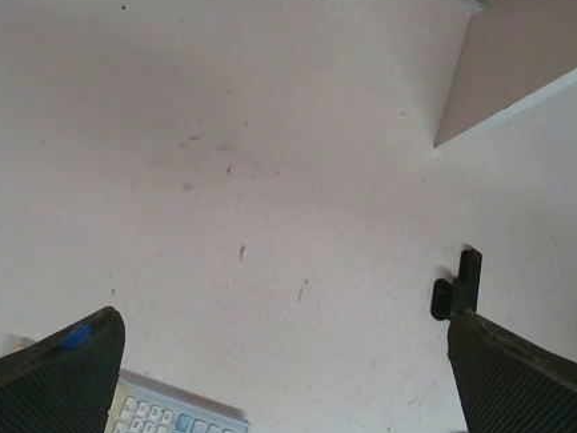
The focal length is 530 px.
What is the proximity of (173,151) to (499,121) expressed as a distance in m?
0.251

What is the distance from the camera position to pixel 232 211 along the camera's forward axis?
40.1 cm

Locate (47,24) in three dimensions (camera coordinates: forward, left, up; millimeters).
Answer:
(383, 172, 137)

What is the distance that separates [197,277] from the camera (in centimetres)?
38.0

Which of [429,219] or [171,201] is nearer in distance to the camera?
[171,201]

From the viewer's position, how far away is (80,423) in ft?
0.378

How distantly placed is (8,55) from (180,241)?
17.4cm

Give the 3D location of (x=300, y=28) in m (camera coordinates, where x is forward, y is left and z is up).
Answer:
(0.456, -0.010, 0.158)

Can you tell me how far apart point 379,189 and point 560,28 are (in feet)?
0.573

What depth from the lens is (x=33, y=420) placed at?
0.094 metres

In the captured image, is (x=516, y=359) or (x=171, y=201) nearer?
(x=516, y=359)

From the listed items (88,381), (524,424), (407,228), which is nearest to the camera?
(524,424)

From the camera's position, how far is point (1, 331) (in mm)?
330

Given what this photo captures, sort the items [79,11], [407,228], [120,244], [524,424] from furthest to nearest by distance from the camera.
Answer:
[407,228]
[79,11]
[120,244]
[524,424]

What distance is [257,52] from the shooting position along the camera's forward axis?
437 mm

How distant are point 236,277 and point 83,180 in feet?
0.420

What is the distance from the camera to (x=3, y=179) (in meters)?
0.351

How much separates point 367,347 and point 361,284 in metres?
0.051

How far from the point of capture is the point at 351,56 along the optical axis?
46.8 centimetres

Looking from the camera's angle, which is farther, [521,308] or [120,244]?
[521,308]

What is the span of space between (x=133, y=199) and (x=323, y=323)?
0.170m

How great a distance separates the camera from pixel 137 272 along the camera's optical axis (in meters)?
0.367

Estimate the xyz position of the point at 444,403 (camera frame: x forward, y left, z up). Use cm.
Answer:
(42.8, -13.1, -15.7)
